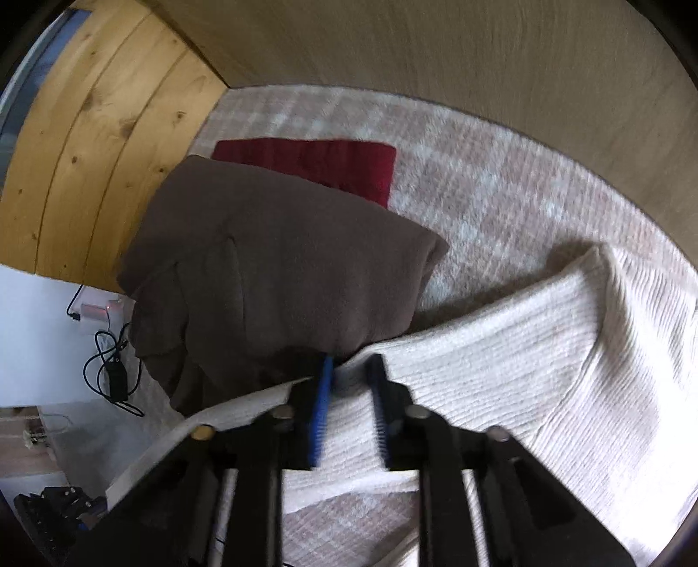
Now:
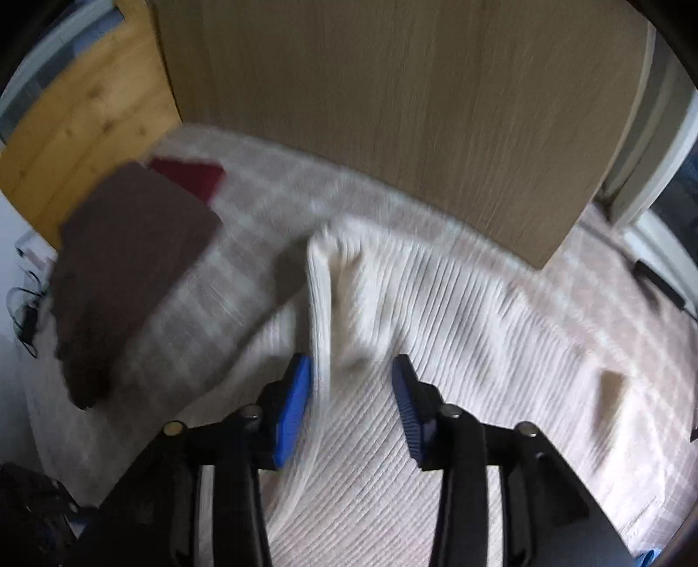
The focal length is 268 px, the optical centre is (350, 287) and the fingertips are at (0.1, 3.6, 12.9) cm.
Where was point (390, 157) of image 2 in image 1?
[627, 158]
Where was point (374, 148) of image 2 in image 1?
[612, 143]
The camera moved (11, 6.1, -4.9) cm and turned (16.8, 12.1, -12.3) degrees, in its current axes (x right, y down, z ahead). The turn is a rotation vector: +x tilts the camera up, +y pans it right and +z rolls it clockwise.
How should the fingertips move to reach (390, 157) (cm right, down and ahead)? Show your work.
Match in image 1: (627, 158)
Lens distortion: too large to triangulate
Depth by eye ≈ 15.2 cm
Right of the camera ≈ 2.5 cm
Down from the camera ≈ -8.2 cm
From the fingertips = (right, down, depth) - fingertips = (2.5, -8.2, 15.2) - (0.1, 3.6, 12.9) = (2.4, -11.8, 2.3) cm
If I closed now, would that point be between the fingertips? no
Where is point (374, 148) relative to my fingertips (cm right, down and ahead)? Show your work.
Match in image 1: (612, 143)
Lens distortion: too large to triangulate
Depth by eye ≈ 15.3 cm
Right of the camera ≈ 1.5 cm
Down from the camera ≈ -8.8 cm
From the fingertips = (right, down, depth) - fingertips = (1.5, -8.8, 15.3) - (0.1, 3.6, 12.9) = (1.4, -12.4, 2.4) cm
If I closed now, would that point be between the fingertips? no
